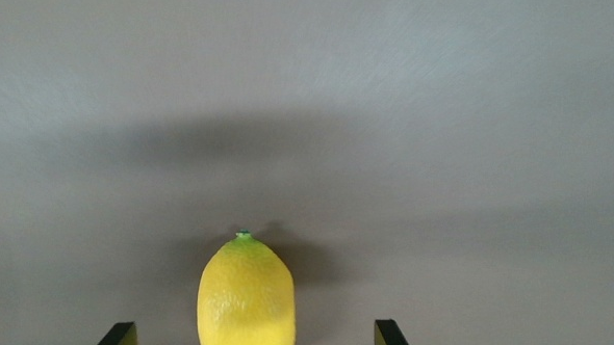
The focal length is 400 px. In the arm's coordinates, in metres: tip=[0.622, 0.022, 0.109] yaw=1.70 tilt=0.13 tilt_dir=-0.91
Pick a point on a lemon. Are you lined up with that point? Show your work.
Lemon: at (247, 292)
Where the gripper would land: (284, 237)
Gap right in the image ≈ -0.016 m
Gap up in the image ≈ -0.014 m
Image right, in the arm's axes = (cos(yaw), sin(yaw)) = (cos(1.70), sin(1.70)) = (-0.129, 0.992)
Image up, in the arm's axes = (-sin(yaw), cos(yaw)) = (-0.992, -0.129)
Move = gap right × image right + gap up × image up = -0.016 × (-0.129, 0.992) + (-0.014) × (-0.992, -0.129) = (0.016, -0.014) m
Goal = tip + move = (0.622, 0.022) + (0.016, -0.014) = (0.638, 0.008) m
Distance to move = √(0.016² + (-0.014)²) = 0.021 m
Lined up (within 0.02 m)? 0.021 ≥ 0.02, so no
